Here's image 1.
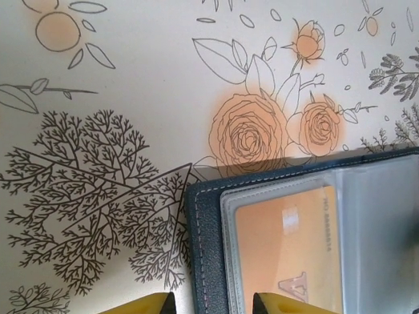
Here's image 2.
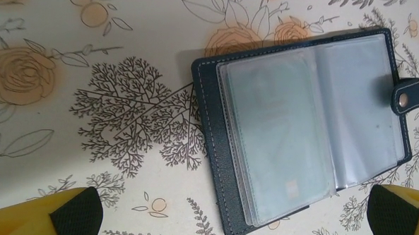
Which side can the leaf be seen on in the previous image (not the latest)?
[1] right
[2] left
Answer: 2
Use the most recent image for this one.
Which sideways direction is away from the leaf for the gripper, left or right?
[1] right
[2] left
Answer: 1
